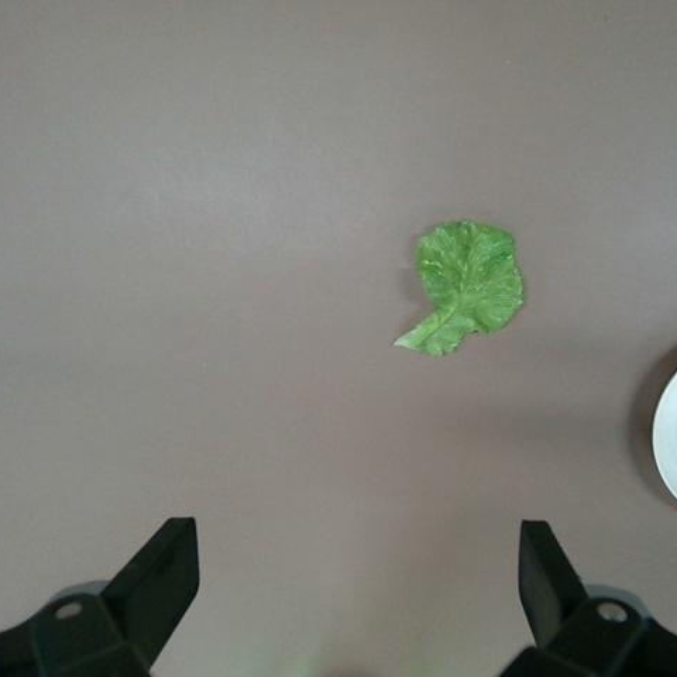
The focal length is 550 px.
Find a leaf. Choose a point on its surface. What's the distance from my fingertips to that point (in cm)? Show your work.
Where the fingertips would meet: pixel (357, 551), depth ≈ 16.4 cm
Leaf: pixel (467, 268), depth ≈ 58.9 cm
Forward = object depth − fingertip depth = 58.9 − 16.4 = 42.5 cm
Right of the fingertips ≈ 9.1 cm
Down from the fingertips ≈ -14.4 cm
Distance = √(forward² + right² + down²) = √(42.5² + 9.1² + (-14.4)²) = 45.8 cm
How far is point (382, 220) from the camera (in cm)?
60.1
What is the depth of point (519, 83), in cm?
57.2
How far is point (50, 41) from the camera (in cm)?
59.1
